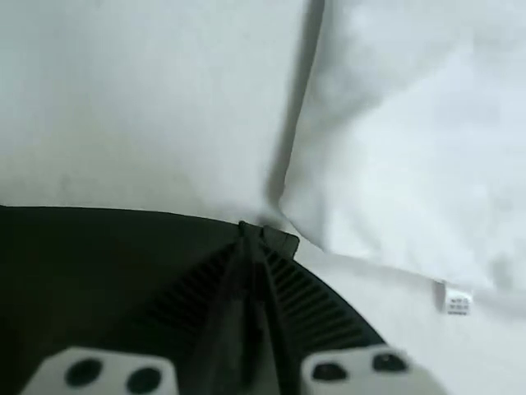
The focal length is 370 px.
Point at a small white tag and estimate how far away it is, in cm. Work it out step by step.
Location: (457, 299)
Opposite edges: (445, 298), (472, 300)
Size in the image = √((472 − 445)² + (300 − 298)²) = 27 px
Physical size ≈ 1.3 cm
Distance from the camera = focal length × physical size / size in the image = 370 × 1.3 / 27 = 17.8 cm
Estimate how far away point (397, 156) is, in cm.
17.4
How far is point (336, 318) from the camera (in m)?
0.09
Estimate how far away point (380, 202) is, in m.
0.17
